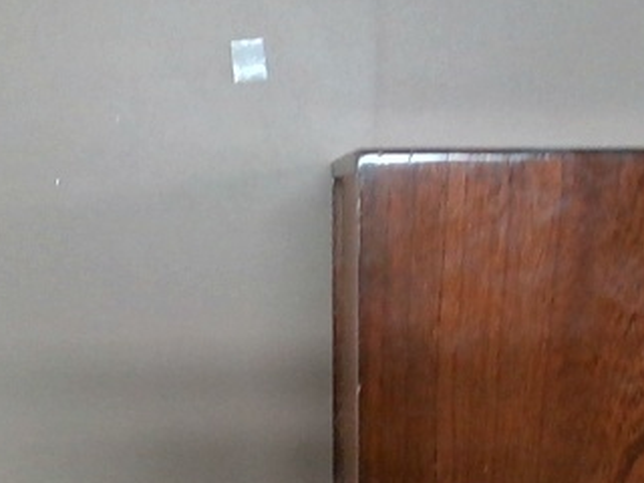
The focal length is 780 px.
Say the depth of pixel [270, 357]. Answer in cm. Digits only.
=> 58.3
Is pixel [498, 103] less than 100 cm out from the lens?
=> Yes.
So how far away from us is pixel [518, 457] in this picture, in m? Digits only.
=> 0.380
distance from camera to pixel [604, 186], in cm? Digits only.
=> 37.4
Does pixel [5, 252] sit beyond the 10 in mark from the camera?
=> Yes.
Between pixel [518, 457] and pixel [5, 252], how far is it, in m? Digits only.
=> 0.390
